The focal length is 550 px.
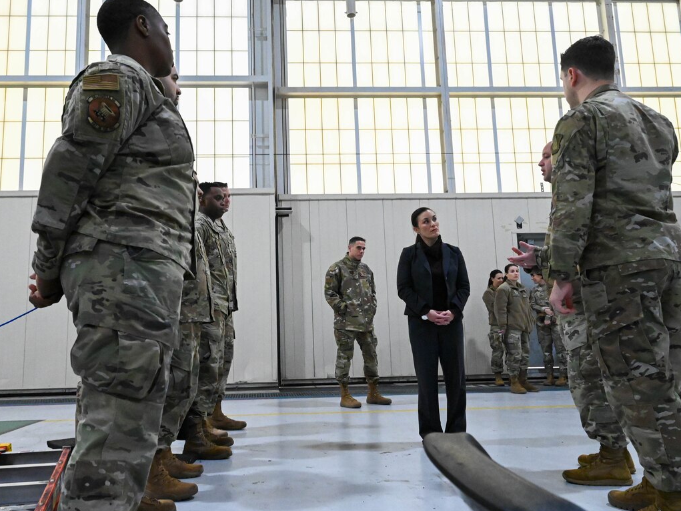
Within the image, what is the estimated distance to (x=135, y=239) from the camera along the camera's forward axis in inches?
62.4

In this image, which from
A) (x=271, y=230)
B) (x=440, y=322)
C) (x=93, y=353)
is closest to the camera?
(x=93, y=353)

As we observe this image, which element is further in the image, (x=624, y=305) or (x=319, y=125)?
(x=319, y=125)

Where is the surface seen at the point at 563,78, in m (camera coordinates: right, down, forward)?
(1.09, -0.86, 2.68)

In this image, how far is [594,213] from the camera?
7.60 ft

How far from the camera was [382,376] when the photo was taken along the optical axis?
370 inches

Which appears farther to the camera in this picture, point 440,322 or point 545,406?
point 545,406

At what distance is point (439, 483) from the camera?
9.85 ft

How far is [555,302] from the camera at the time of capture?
237 centimetres

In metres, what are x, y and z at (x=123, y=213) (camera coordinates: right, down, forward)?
(-0.63, -0.12, 1.62)

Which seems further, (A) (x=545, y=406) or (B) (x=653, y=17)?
(B) (x=653, y=17)

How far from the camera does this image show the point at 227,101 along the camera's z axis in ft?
33.4

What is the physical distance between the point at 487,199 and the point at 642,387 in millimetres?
8229

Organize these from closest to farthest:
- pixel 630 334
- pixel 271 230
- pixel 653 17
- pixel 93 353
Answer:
1. pixel 93 353
2. pixel 630 334
3. pixel 271 230
4. pixel 653 17

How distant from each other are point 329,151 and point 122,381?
934cm

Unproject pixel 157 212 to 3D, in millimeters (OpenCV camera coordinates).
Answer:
(-553, -130, 1669)

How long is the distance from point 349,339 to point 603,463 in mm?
4292

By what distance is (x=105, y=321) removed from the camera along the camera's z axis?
152 centimetres

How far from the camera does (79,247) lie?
158 cm

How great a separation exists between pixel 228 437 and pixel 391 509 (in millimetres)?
2063

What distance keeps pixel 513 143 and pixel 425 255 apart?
7.61 metres

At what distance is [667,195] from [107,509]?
2.37m

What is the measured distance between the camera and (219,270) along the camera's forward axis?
459cm
